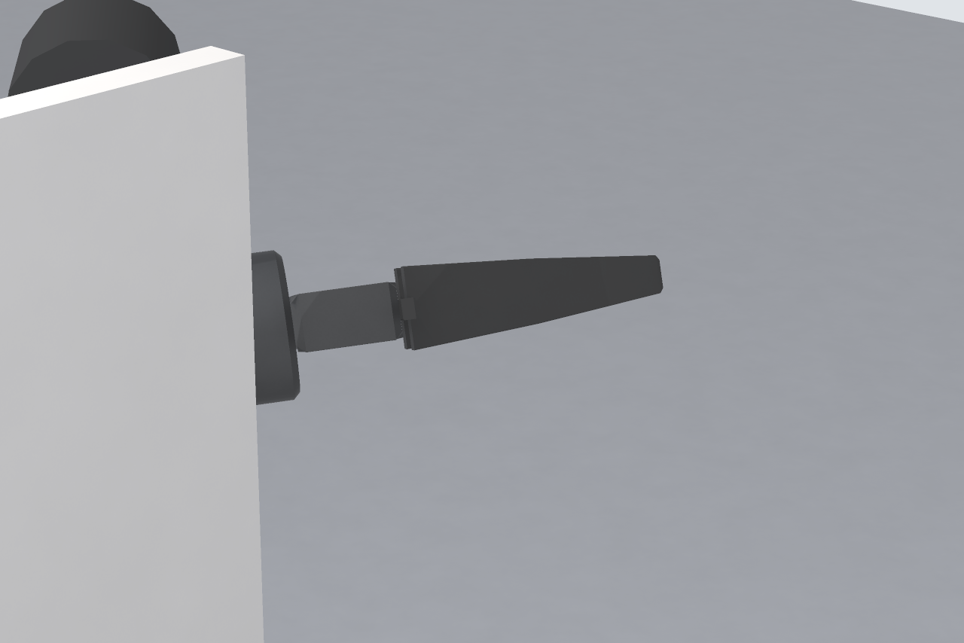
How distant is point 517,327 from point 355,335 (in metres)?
0.079

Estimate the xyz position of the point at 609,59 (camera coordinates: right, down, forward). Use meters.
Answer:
(0.294, -0.604, 5.230)

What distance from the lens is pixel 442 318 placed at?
100.4cm

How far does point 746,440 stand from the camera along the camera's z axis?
331.6cm

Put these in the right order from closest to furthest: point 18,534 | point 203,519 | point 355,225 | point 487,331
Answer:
point 18,534 < point 203,519 < point 487,331 < point 355,225

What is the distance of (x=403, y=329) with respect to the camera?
1.046m

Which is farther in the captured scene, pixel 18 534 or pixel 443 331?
pixel 443 331

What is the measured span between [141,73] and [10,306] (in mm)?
104

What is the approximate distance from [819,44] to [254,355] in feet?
14.828

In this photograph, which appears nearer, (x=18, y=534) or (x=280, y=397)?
(x=18, y=534)

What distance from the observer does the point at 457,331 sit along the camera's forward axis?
1005mm

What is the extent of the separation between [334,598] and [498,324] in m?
1.903

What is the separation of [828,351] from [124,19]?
2.758m

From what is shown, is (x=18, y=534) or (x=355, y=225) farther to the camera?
(x=355, y=225)

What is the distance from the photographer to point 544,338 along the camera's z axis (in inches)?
144.47

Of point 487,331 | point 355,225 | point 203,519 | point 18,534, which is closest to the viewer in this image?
point 18,534

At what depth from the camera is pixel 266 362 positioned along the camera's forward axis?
38.95 inches

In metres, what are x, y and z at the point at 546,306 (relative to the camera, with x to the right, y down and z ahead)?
(0.029, -0.007, 1.013)

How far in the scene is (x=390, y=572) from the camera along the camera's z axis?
9.624ft

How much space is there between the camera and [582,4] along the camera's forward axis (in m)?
5.704

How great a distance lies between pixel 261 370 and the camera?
991 millimetres

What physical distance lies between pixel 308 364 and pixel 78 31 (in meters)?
2.629

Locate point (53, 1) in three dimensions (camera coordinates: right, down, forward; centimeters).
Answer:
(-107.4, -80.2, 569.1)
